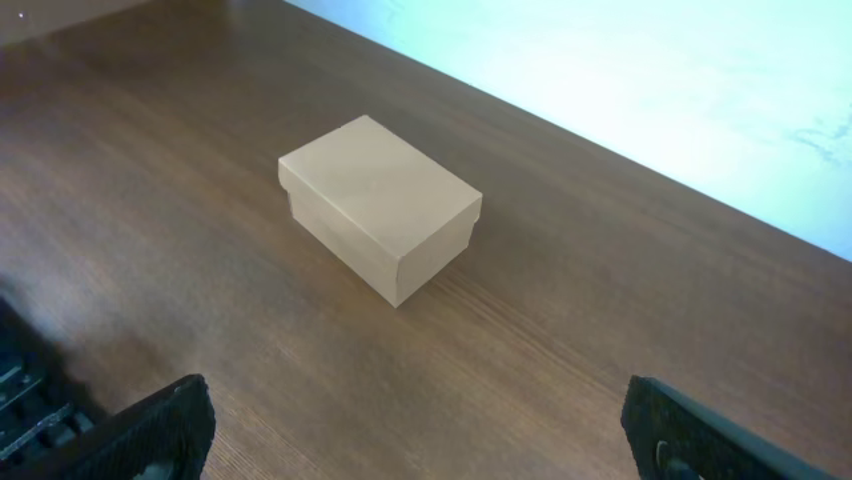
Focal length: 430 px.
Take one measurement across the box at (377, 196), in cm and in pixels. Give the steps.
Actual span ≈ 16.2 cm
Edges: (331, 250), (419, 150)
Span in pixels = √((419 − 331)² + (250 − 150)²) = 133 px
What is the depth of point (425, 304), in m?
0.512
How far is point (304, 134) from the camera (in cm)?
68.9
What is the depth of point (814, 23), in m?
0.505
